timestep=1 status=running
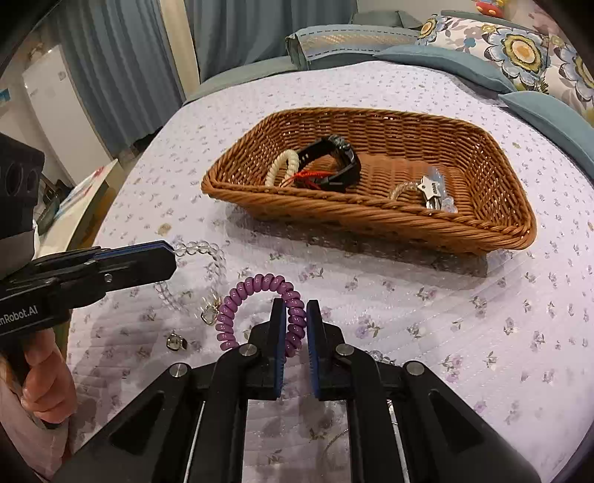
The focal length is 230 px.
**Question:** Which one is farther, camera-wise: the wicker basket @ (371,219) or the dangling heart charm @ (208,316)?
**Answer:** dangling heart charm

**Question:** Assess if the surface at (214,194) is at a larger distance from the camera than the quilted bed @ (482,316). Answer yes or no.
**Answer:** Yes

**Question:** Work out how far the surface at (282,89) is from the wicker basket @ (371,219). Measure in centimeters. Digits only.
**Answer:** 64.2

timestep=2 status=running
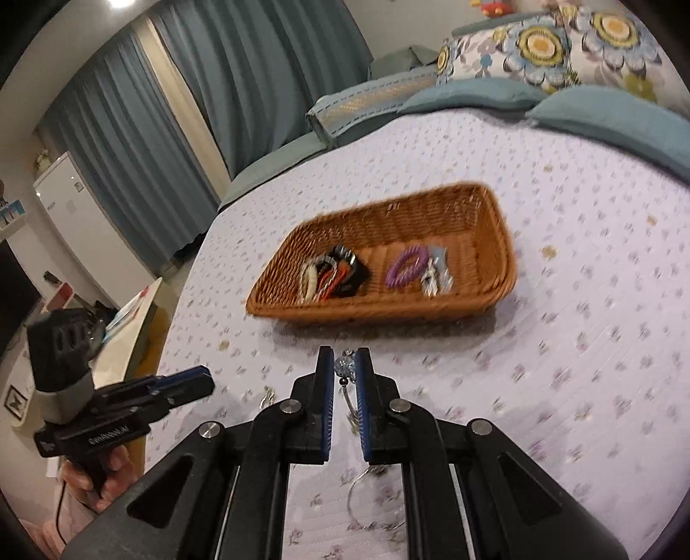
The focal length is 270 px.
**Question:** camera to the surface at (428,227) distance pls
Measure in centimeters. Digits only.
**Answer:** 32.6

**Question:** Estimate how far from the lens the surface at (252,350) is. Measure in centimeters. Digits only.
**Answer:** 31.9

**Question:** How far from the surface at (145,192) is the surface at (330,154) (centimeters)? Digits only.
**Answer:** 189.7

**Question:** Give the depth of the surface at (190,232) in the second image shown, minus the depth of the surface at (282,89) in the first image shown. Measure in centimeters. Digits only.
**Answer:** 154.5

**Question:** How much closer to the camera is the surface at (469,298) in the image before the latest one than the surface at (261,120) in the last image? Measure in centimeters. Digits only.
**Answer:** 172.8

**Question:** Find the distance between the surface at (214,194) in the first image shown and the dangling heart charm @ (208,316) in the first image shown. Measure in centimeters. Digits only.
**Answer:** 10.0

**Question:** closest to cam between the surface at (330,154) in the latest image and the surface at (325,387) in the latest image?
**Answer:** surface at (325,387) in the latest image

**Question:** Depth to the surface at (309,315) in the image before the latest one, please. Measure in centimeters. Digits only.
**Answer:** 10.6

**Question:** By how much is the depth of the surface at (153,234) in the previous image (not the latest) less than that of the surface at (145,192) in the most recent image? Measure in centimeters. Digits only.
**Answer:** 151.5

